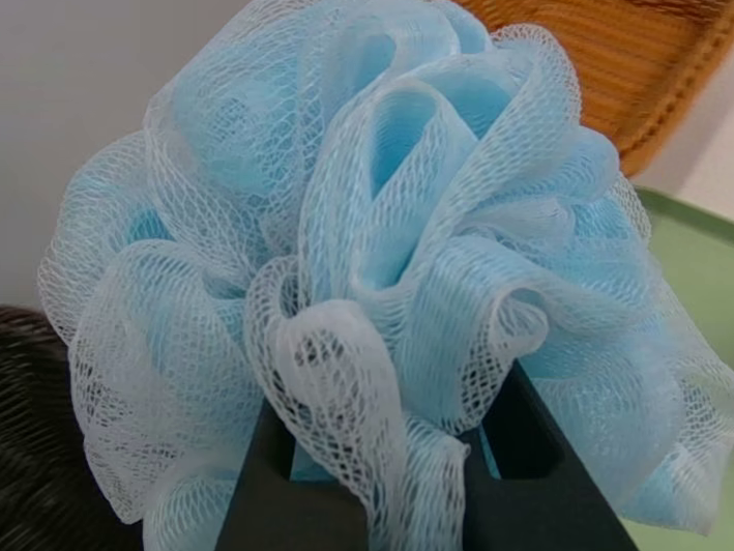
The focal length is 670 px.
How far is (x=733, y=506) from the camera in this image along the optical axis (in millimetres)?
314

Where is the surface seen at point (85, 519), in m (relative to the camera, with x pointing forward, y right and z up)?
(0.328, -0.144, -0.125)

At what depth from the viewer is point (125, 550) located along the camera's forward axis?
0.320 metres

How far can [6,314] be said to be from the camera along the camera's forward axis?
0.949 ft

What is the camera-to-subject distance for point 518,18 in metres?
0.537

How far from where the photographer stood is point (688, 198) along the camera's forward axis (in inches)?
16.95

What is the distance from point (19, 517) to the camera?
32.9cm

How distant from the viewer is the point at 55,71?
29.0 centimetres

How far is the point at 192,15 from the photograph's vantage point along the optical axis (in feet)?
1.111

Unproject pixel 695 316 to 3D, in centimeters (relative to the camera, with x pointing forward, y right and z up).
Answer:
(37.7, 18.1, -2.3)

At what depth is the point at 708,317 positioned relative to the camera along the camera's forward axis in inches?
14.79

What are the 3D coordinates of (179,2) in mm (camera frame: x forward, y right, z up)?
(330, -93, 135)
